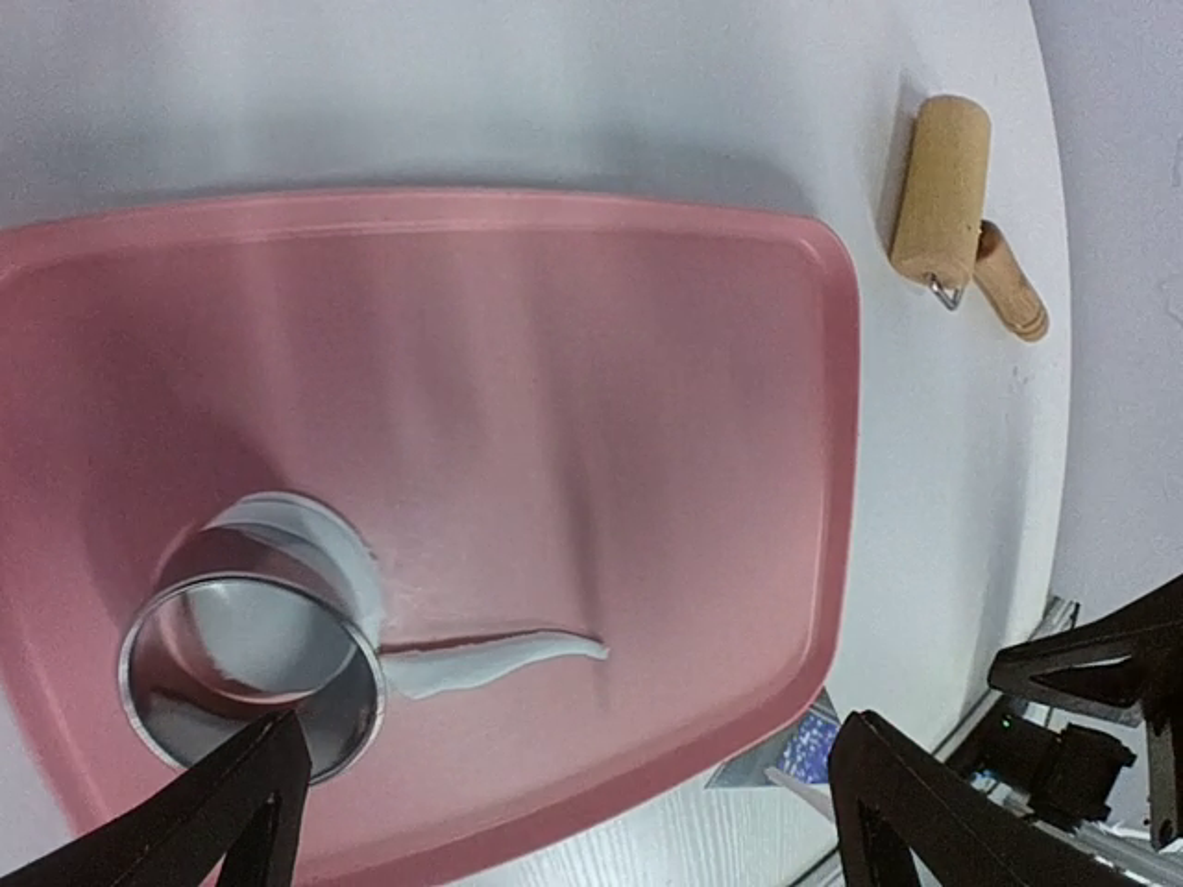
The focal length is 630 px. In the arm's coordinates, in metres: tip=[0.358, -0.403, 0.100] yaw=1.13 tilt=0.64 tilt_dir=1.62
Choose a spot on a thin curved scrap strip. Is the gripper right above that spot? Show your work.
Thin curved scrap strip: pixel (496, 658)
Going straight down, the gripper lands at: (398, 573)
Error right in the image: about 0.027 m
Error up in the image: about -0.034 m
Image right, in the arm's axes = (cos(yaw), sin(yaw)) = (cos(1.13), sin(1.13)) = (0.427, 0.904)
Image up, in the arm's axes = (-sin(yaw), cos(yaw)) = (-0.904, 0.427)
Move = error right * image right + error up * image up = 0.027 * (0.427, 0.904) + (-0.034) * (-0.904, 0.427) = (0.042, 0.010) m
Goal = tip + move = (0.358, -0.403) + (0.042, 0.010) = (0.400, -0.393) m
Length of the move = sqrt(0.042^2 + 0.010^2) = 0.043 m
Lined up (within 0.02 m)? 0.043 >= 0.02, so no
